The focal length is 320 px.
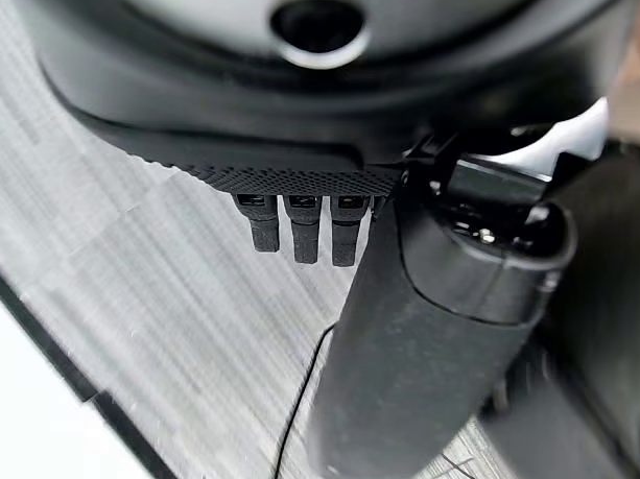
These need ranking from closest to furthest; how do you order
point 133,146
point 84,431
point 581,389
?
point 133,146
point 581,389
point 84,431

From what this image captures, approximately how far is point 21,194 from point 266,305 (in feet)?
1.885

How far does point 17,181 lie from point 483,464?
4.065ft

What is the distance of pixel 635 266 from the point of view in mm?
95

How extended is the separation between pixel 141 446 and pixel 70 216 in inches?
21.26

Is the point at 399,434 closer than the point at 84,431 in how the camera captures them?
Yes

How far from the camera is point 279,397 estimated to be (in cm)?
75.3

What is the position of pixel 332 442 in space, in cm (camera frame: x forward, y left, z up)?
(9.5, -0.4, -6.2)

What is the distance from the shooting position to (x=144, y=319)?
0.738m

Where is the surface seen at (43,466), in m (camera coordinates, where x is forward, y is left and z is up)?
(0.559, 0.492, -0.405)

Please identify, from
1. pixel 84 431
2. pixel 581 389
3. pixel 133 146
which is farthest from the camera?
pixel 84 431

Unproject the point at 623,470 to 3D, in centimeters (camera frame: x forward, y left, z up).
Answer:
(8.8, -9.1, -6.9)

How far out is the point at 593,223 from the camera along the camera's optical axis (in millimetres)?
104

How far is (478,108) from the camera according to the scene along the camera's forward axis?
52 millimetres

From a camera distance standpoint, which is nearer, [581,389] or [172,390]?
[581,389]

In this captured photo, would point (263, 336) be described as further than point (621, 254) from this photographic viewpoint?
Yes

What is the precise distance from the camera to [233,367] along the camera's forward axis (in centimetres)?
74.6

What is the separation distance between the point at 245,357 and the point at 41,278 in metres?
0.491

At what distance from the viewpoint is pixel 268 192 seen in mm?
93

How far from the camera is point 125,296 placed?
0.731 meters

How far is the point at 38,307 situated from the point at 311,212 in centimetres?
83.9

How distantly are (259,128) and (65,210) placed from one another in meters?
0.840

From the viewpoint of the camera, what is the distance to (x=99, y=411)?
693 mm
